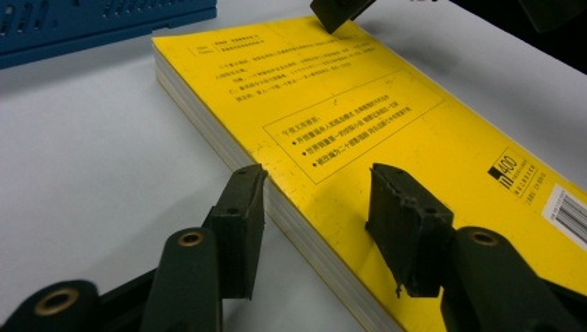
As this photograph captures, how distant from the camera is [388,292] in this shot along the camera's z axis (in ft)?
0.279

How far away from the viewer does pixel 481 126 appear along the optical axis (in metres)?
0.175

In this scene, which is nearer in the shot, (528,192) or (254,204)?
(254,204)

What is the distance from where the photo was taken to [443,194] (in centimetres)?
12.3

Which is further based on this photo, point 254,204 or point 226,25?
point 226,25

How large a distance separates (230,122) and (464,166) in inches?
4.40

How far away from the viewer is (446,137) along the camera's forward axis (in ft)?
0.524

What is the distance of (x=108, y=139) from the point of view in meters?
0.132

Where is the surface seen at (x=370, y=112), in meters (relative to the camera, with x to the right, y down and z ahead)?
(0.039, -0.027, 0.153)

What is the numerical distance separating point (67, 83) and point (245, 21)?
0.404 feet

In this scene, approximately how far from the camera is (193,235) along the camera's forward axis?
0.066m

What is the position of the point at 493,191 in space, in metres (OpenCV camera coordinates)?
(0.091, 0.011, 0.136)

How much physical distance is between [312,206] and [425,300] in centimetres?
4.3

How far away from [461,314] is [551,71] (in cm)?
35.1

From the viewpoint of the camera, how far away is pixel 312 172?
10.5cm

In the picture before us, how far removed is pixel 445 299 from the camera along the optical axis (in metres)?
0.070

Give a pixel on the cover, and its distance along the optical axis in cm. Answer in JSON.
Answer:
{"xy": [360, 116], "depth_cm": 14.7}

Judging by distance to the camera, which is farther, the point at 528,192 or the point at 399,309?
the point at 528,192
